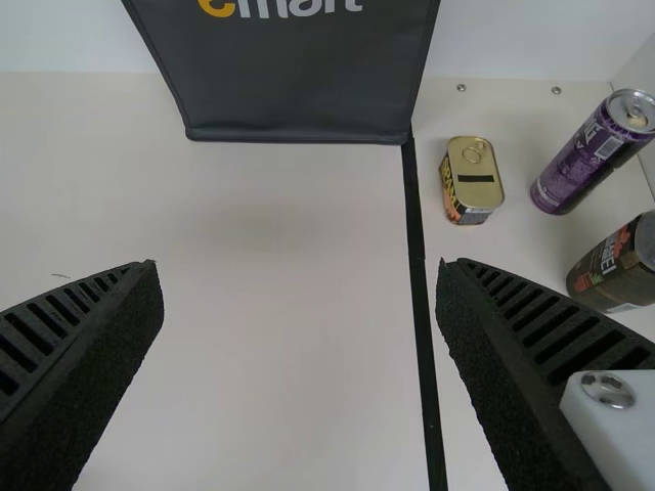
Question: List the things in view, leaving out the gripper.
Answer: There is a dark fabric item with lettering, a black strip, a small gold tin, a purple can and a dark brown can on a white surface.

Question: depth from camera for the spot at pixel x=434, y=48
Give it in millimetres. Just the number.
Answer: 552

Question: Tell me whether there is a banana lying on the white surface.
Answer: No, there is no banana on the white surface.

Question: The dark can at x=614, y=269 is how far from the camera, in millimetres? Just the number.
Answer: 375

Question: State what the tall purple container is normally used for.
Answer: Holding a drink.

